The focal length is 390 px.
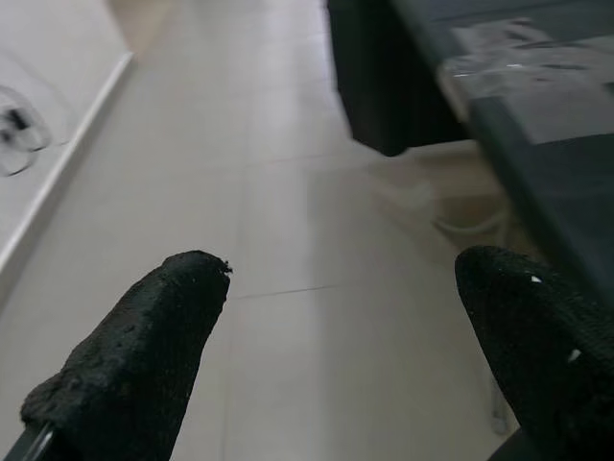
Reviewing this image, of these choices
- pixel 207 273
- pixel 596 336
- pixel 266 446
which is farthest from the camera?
pixel 266 446

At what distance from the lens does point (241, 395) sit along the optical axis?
33.37 inches

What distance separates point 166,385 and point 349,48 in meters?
0.928

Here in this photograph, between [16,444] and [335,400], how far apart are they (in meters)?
0.837

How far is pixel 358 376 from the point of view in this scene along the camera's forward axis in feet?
2.761

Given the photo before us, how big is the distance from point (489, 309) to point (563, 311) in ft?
0.064

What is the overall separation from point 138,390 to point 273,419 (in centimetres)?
83.8

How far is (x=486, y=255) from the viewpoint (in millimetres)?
90

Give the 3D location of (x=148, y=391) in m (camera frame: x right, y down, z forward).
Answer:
(-0.026, 0.026, 0.063)

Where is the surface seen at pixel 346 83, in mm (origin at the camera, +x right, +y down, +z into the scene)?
(97, -368, 978)

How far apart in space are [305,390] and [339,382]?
74 mm

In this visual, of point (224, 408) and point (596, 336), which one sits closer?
point (596, 336)

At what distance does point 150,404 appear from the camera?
64 millimetres

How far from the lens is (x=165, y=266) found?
3.41 inches

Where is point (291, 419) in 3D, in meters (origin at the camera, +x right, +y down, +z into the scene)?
(-0.036, 0.393, 0.808)

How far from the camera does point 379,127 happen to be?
2.959ft

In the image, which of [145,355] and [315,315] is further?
[315,315]

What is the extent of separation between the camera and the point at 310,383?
84.5cm

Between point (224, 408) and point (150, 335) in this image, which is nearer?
point (150, 335)

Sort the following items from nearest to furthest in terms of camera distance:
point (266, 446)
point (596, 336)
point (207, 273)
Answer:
point (596, 336) → point (207, 273) → point (266, 446)

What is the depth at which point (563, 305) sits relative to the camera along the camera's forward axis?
67 mm

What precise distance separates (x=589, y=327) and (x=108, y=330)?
3.10 inches

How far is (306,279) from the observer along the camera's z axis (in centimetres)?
101.5
